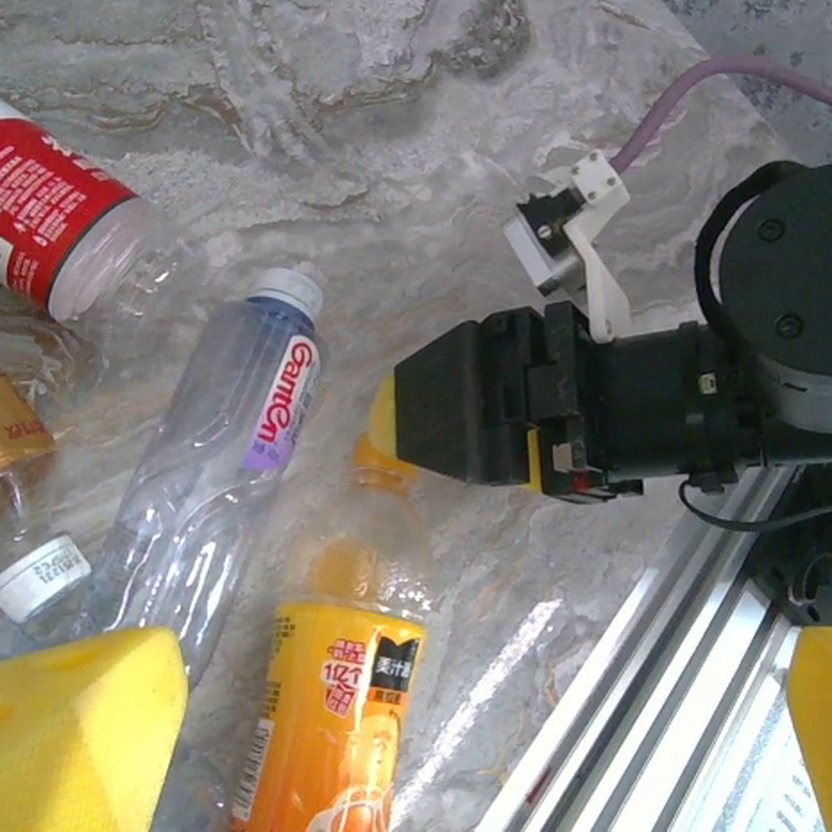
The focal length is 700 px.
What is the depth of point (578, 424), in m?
0.24
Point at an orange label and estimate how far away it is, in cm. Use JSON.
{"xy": [342, 670], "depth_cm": 26.1}
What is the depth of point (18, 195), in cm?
26.3
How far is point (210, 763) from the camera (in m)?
0.29
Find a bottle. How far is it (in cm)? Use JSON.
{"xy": [349, 625], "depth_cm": 26.6}
